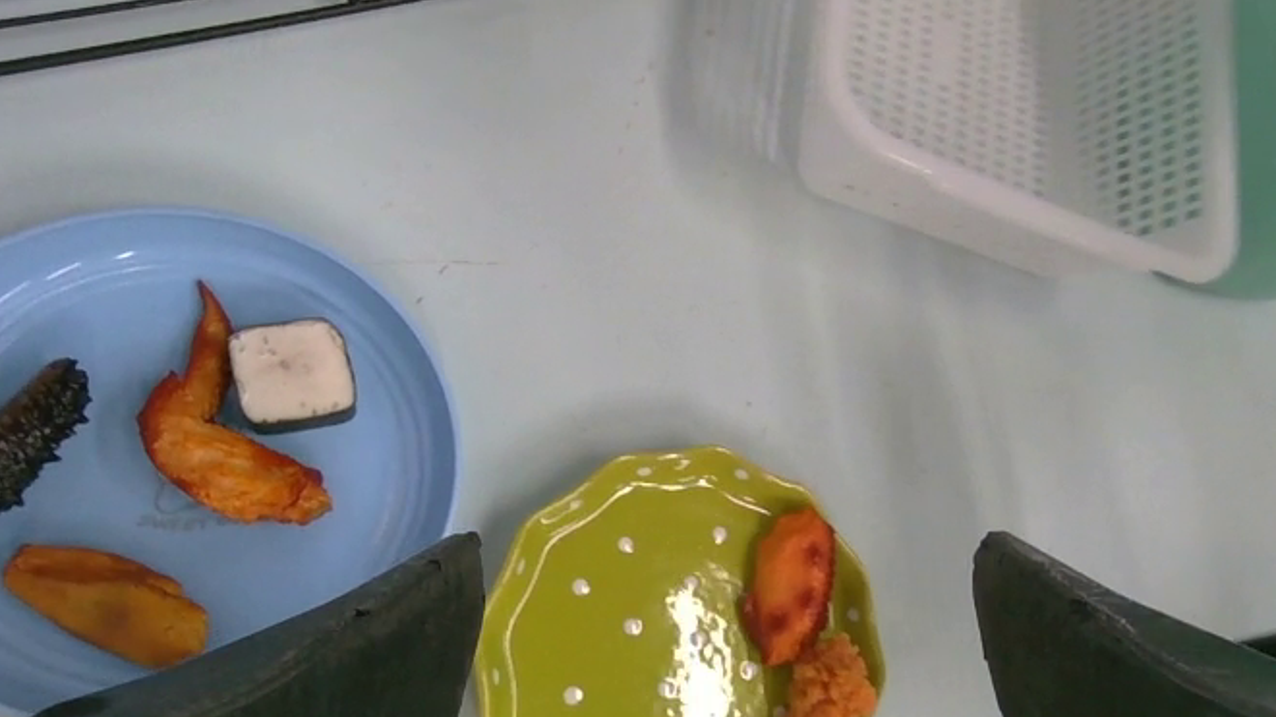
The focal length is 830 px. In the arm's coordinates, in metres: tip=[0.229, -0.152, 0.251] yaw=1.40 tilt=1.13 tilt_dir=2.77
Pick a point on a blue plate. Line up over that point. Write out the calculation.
Blue plate: at (78, 288)
Going straight down, the gripper lands at: (524, 601)
Gap right in the picture: about -0.177 m
Gap up in the picture: about 0.118 m
Picture right, in the arm's axes = (cos(yaw), sin(yaw)) = (cos(1.40), sin(1.40)) = (0.170, 0.985)
Picture up, in the arm's axes = (-sin(yaw), cos(yaw)) = (-0.985, 0.170)
Move = gap right * picture right + gap up * picture up = -0.177 * (0.170, 0.985) + 0.118 * (-0.985, 0.170) = (-0.146, -0.154) m
New position = tip + move = (0.229, -0.152) + (-0.146, -0.154) = (0.083, -0.306) m
Distance to move = sqrt((-0.146)^2 + (-0.154)^2) = 0.212 m
Already lined up (within 0.02 m)? 0.212 >= 0.02, so no
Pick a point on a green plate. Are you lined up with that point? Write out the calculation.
Green plate: at (619, 669)
Going straight down, the gripper lands at: (524, 601)
Gap right in the picture: about 0.045 m
Gap up in the picture: about -0.030 m
Picture right, in the arm's axes = (cos(yaw), sin(yaw)) = (cos(1.40), sin(1.40)) = (0.170, 0.985)
Picture up, in the arm's axes = (-sin(yaw), cos(yaw)) = (-0.985, 0.170)
Move = gap right * picture right + gap up * picture up = 0.045 * (0.170, 0.985) + (-0.030) * (-0.985, 0.170) = (0.037, 0.039) m
New position = tip + move = (0.229, -0.152) + (0.037, 0.039) = (0.266, -0.113) m
Distance to move = sqrt(0.037^2 + 0.039^2) = 0.054 m
Lined up (within 0.02 m)? 0.054 >= 0.02, so no
